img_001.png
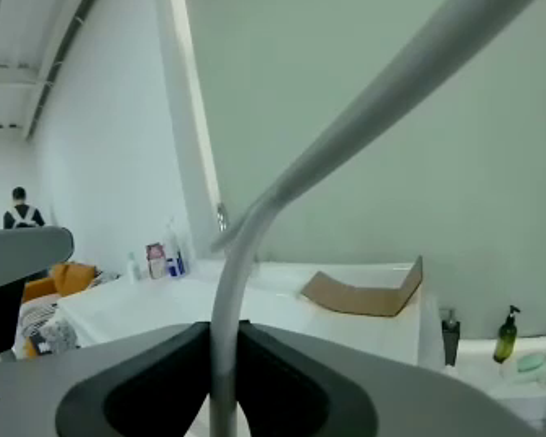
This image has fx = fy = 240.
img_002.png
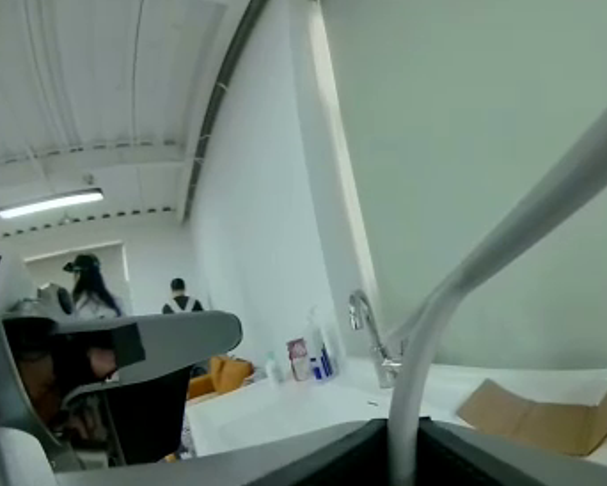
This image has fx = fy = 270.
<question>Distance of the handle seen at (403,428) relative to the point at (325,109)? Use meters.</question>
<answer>1.21 m.</answer>
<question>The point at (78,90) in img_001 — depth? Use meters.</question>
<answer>1.43 m.</answer>
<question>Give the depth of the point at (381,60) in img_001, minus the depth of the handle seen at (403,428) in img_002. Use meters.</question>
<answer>0.58 m.</answer>
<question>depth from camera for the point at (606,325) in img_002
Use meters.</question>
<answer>0.30 m.</answer>
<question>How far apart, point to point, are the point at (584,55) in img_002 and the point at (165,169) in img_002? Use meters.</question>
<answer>3.97 m.</answer>
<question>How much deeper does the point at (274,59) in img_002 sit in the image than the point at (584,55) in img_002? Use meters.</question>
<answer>0.99 m.</answer>
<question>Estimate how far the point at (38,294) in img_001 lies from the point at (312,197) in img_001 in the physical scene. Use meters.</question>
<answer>2.83 m.</answer>
